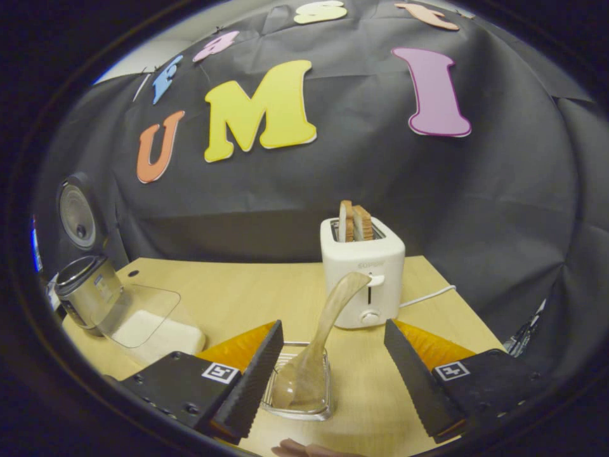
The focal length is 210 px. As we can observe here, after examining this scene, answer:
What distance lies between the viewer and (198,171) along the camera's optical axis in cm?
55.7

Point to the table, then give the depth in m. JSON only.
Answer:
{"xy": [231, 298], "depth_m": 0.428}

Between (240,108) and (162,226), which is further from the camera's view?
(162,226)

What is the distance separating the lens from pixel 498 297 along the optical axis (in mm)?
355

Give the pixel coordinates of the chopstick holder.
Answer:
(301,406)

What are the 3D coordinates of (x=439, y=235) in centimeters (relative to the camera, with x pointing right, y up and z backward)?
(34.5, -1.3, -45.8)

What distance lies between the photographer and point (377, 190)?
0.438m

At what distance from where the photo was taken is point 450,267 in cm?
45.3

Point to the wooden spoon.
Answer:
(333, 317)

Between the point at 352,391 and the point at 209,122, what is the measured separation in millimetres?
765

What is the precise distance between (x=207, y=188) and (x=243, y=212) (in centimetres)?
15.4

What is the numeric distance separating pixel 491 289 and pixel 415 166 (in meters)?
0.429

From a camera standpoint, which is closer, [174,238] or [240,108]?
[240,108]

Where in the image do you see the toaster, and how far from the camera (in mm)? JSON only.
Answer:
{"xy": [386, 256], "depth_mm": 248}

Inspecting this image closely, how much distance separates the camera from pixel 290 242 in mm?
562

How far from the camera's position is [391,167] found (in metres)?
0.408

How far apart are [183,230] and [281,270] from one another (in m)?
0.394

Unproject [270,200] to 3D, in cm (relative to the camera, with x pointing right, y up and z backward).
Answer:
(-8.5, 8.1, -51.3)

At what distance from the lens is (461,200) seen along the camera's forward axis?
39.2 cm

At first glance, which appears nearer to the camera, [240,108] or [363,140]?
[363,140]

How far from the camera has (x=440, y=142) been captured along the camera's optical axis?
34.5cm
